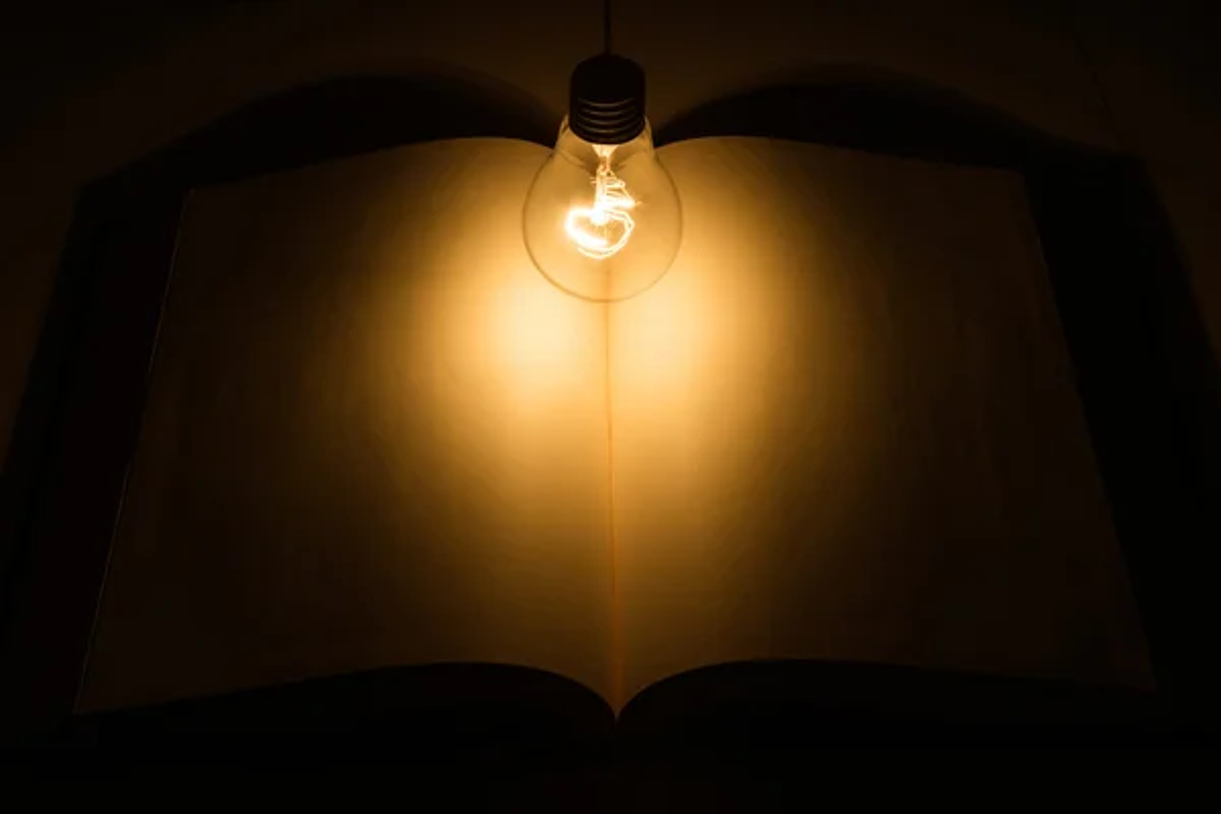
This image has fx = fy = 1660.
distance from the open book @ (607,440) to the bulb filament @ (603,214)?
3.7 inches or so.
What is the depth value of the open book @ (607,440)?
Estimated at 26.3 inches.
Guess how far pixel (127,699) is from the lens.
23.9 inches from the camera.
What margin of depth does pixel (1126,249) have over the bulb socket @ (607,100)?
It's 5.1 inches farther away.
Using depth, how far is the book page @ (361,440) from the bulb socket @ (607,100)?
About 6.5 inches.
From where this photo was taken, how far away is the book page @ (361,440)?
The book page @ (361,440) sits about 25.9 inches away.
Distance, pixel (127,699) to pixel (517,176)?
Just about 10.8 inches.
